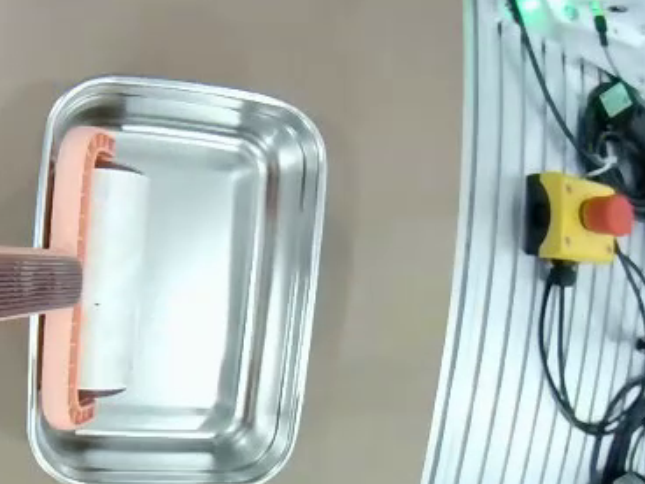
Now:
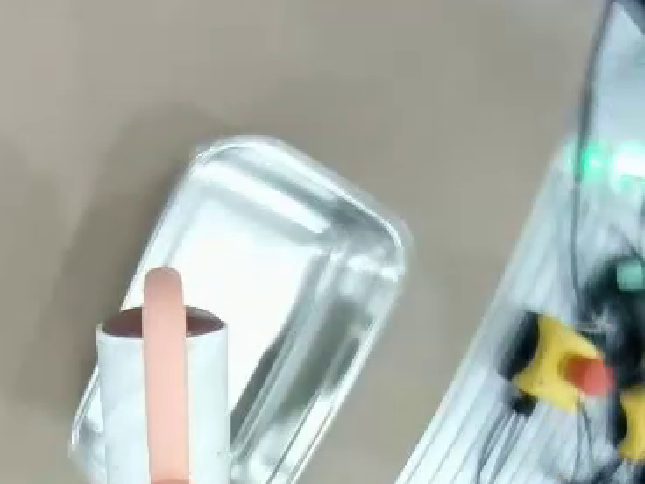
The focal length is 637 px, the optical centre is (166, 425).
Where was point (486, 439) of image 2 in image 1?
[539, 326]
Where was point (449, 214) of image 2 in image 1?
[371, 89]
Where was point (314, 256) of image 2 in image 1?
[243, 178]
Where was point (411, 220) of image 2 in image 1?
[330, 109]
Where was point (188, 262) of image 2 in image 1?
[108, 237]
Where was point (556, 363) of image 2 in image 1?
[575, 216]
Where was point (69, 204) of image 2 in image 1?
out of view
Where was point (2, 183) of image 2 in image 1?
out of view
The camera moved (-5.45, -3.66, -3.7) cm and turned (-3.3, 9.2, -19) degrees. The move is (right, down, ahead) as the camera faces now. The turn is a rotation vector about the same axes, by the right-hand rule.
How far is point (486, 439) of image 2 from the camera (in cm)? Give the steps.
Match in image 1: (539, 326)
Lens distortion: too large to triangulate
Estimated depth ≈ 63.5 cm
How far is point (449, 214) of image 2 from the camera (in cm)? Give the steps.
Match in image 1: (371, 89)
Lens distortion: too large to triangulate
Estimated depth ≈ 36.5 cm
